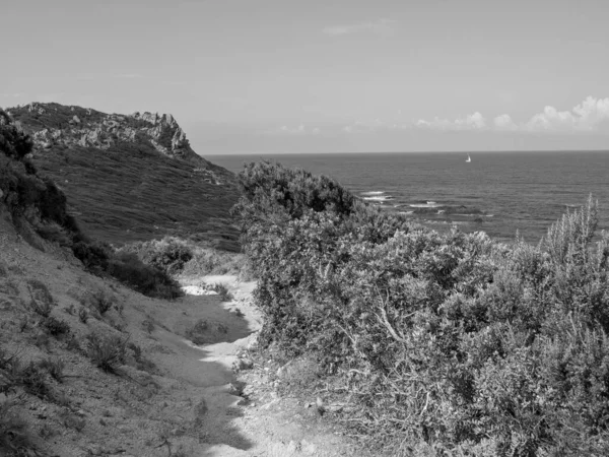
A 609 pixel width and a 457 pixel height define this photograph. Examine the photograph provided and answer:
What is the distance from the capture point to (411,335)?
8.02 metres

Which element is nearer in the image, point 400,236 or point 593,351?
point 593,351

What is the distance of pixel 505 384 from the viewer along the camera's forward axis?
19.6 feet

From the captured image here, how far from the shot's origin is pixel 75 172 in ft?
162

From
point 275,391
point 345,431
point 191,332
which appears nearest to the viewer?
point 345,431

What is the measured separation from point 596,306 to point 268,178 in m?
15.5

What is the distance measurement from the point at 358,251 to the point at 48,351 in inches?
231

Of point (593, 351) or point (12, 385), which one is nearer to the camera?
point (593, 351)

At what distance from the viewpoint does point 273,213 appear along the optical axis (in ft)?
63.2

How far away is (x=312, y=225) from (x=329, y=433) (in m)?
5.63

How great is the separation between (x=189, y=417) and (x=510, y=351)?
573 cm

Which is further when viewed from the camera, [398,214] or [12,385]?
[398,214]

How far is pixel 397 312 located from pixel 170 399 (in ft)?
15.3

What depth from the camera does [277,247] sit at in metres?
13.7

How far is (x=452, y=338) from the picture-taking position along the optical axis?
738cm

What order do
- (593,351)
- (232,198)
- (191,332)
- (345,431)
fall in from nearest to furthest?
(593,351) → (345,431) → (191,332) → (232,198)

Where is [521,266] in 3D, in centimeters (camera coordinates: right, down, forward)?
(314, 55, 739)

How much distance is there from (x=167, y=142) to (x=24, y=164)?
62.7 meters

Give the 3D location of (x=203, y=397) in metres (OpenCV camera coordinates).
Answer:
(-2.05, 3.42, 10.32)

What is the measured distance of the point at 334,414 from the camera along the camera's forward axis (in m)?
9.15

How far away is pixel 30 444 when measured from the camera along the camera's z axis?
20.3 ft

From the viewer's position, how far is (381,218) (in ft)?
51.0

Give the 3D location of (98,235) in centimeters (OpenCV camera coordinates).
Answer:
(-1312, 42, 3250)
